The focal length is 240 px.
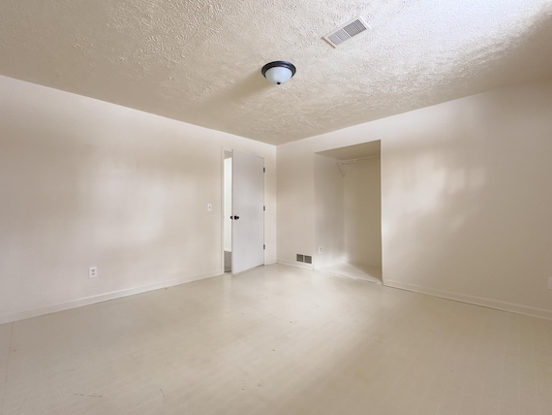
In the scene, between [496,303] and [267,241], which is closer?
[496,303]

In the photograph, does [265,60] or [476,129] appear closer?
[265,60]

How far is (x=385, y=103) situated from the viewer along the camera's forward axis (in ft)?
9.81

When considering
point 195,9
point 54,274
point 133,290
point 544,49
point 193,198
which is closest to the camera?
point 195,9

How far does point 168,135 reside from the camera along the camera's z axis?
3.32 metres

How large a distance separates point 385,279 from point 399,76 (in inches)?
102

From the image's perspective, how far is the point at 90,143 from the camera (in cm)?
266

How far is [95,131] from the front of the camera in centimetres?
269

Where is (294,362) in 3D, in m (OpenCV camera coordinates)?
(0.13, 1.09, 1.73)

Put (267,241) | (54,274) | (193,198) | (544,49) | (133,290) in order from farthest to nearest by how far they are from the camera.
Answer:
(267,241) > (193,198) > (133,290) > (54,274) > (544,49)

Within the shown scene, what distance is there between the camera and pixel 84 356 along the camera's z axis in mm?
1748

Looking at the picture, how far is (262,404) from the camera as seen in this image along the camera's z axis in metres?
1.36

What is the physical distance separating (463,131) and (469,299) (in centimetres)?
195

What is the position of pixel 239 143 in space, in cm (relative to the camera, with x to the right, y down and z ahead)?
(-66, -116, 424)

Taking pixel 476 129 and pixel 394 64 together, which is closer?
pixel 394 64

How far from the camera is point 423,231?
3193 millimetres

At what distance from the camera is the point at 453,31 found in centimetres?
177

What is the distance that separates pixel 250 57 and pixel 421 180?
2610 millimetres

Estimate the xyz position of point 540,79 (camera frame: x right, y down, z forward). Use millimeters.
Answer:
(2635, -1287, 2478)

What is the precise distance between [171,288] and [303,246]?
231 centimetres

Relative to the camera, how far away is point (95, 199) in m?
2.71

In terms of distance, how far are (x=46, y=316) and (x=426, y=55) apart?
4.30 meters

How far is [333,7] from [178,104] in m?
2.04
